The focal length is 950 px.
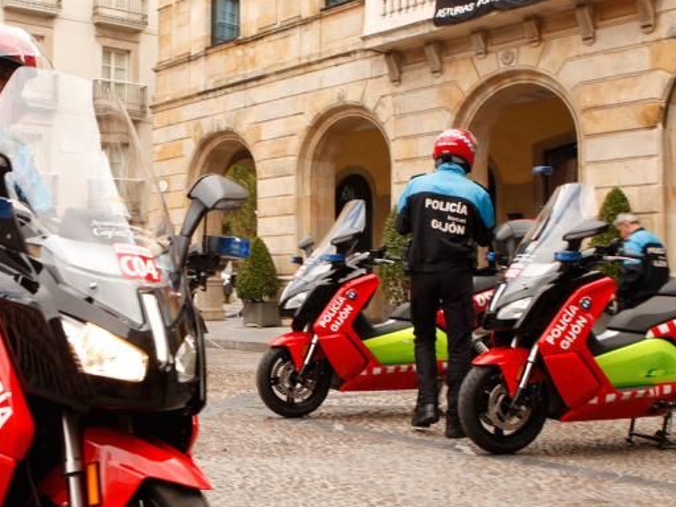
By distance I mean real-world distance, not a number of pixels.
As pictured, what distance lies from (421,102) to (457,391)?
449 inches

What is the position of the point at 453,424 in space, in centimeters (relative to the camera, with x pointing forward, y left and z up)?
(574, -68, -102)

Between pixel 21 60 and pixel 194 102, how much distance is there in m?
18.7

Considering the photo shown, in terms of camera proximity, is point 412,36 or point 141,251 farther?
point 412,36

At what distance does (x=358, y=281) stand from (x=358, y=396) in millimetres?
1509

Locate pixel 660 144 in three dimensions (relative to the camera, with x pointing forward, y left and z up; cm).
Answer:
(1377, -446, 152)

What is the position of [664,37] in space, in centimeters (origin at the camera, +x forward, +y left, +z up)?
(1381, -452, 301)

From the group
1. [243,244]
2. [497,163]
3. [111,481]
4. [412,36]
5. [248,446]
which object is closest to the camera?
[111,481]

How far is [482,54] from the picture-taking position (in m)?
15.8

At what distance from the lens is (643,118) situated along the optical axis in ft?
45.7

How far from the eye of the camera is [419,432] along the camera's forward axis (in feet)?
19.8

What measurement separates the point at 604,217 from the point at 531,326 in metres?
8.63

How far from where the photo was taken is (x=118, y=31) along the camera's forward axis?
3256 cm

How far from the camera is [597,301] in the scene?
546 cm

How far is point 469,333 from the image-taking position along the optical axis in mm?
5999

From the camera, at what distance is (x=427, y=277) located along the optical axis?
5.97m

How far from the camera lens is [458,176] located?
6.09 meters

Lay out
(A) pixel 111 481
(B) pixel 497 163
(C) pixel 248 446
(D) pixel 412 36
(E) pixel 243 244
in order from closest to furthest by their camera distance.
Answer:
(A) pixel 111 481
(E) pixel 243 244
(C) pixel 248 446
(D) pixel 412 36
(B) pixel 497 163

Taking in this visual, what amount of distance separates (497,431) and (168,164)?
1754cm

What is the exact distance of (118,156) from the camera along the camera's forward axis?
8.03ft

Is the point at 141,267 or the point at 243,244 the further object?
the point at 243,244

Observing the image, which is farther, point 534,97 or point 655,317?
point 534,97

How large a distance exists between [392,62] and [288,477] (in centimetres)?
1341
